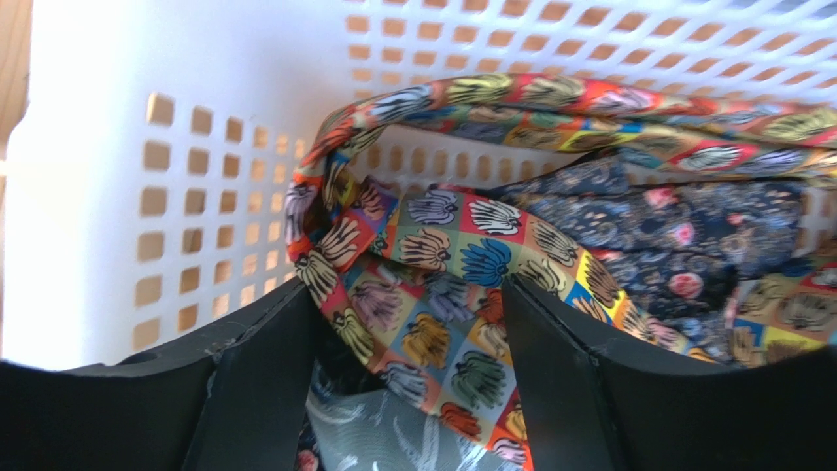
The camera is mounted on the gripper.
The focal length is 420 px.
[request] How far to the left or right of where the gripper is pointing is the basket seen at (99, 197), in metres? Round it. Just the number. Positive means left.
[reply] 0.06
